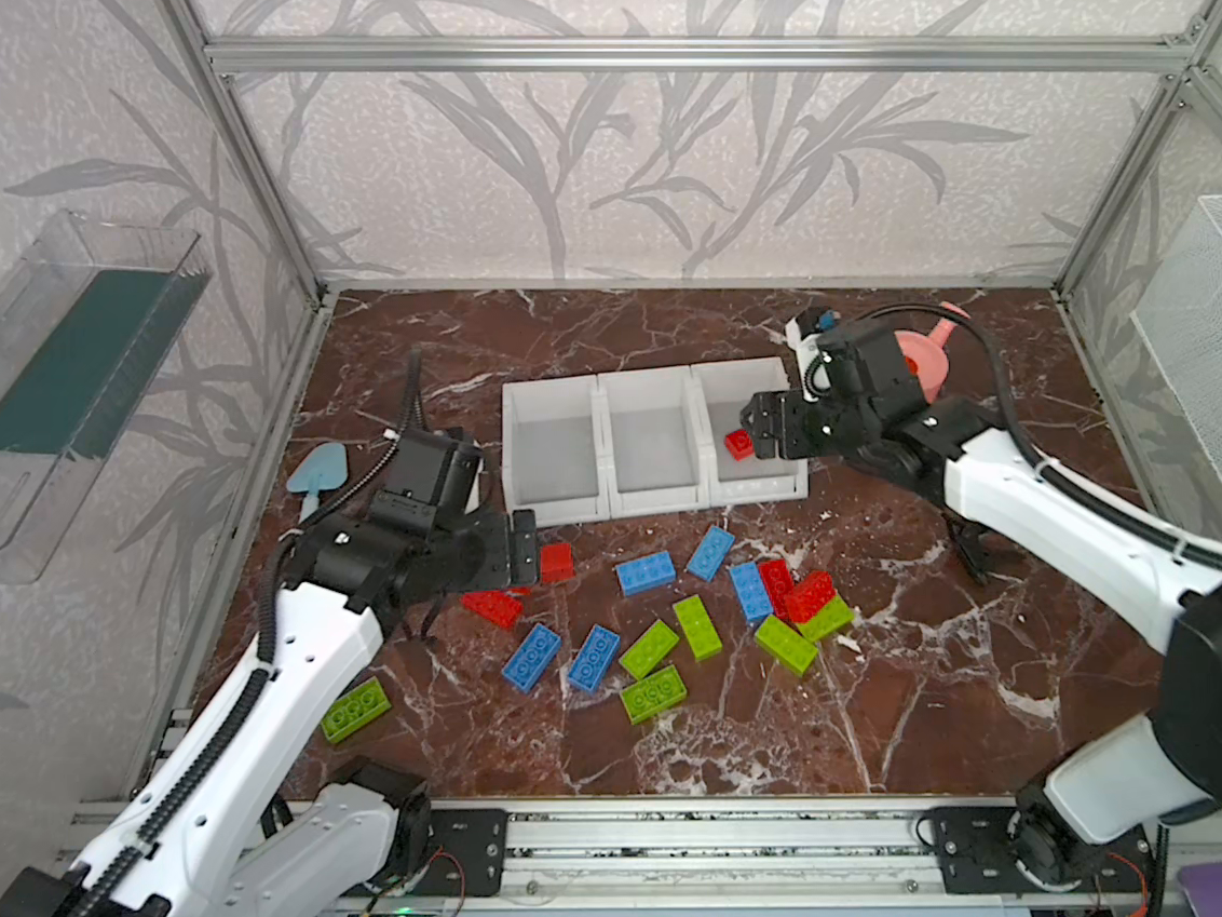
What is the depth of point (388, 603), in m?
0.53
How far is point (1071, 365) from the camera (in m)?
1.14
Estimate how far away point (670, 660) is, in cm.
86.0
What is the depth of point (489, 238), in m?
1.21
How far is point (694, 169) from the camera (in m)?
1.11
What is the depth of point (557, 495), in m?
0.97
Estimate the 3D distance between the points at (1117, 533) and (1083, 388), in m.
0.69
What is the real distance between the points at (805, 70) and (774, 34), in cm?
6.7
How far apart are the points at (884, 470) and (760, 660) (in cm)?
34.4
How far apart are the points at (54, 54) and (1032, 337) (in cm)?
122.2
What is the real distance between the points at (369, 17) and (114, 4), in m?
0.26
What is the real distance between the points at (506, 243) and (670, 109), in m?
0.34
